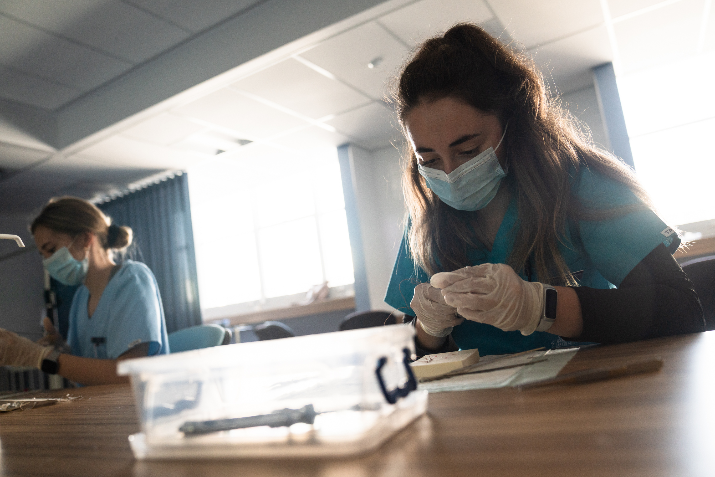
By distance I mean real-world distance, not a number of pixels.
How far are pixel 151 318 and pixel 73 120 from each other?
9.90ft

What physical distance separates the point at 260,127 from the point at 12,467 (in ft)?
13.4

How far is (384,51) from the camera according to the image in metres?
3.31

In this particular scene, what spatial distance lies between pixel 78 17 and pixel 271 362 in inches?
130

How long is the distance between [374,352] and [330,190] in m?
5.54

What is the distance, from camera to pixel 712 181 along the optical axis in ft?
13.5

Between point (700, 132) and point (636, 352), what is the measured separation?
455 centimetres

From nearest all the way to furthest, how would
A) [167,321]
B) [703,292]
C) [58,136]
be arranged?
[703,292]
[58,136]
[167,321]

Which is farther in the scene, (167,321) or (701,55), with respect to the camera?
(167,321)

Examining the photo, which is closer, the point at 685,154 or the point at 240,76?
the point at 240,76

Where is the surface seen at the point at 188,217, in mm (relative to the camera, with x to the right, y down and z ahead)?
(-1856, -231, 5254)

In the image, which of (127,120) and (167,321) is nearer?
(127,120)

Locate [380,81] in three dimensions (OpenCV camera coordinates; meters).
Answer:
(0.18, -1.22, 3.71)

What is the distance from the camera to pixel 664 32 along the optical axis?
11.2ft

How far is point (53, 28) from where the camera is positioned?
2.96 metres

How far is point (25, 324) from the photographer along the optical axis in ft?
18.7

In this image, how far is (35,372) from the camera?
17.9 ft

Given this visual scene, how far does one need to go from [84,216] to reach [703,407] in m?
2.41

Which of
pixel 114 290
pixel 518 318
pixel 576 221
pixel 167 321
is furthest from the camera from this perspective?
pixel 167 321

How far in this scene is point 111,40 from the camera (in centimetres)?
316

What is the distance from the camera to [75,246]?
220 cm

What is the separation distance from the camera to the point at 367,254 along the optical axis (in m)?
5.06

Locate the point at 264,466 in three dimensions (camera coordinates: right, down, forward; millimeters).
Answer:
(-68, 168, 352)
